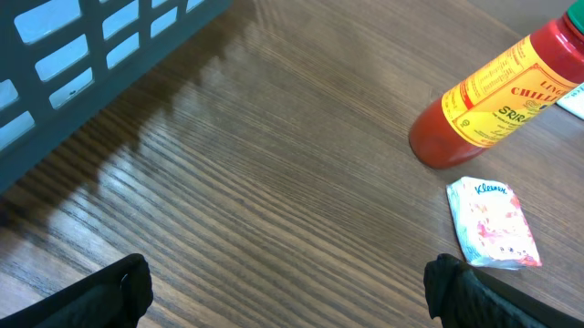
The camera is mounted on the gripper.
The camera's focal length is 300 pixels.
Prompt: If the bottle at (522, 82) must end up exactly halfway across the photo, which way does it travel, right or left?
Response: Left.

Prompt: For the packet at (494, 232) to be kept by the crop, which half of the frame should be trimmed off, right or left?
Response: Left.

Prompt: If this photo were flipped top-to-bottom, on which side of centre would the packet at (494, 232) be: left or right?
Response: Right.

